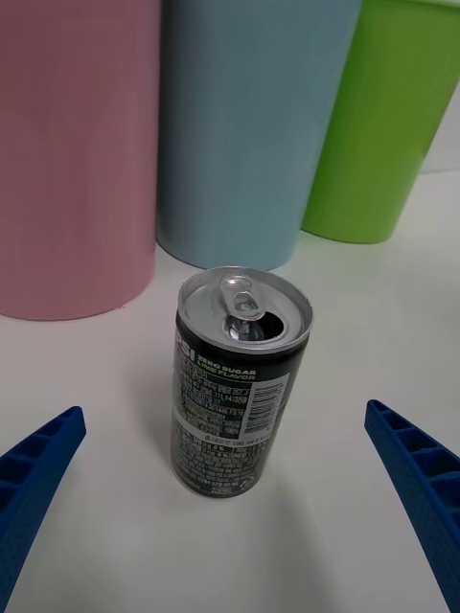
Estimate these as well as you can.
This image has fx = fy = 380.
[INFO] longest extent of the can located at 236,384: 11.3 cm
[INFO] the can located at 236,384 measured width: 4.9 cm
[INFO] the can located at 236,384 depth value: 13.5 cm
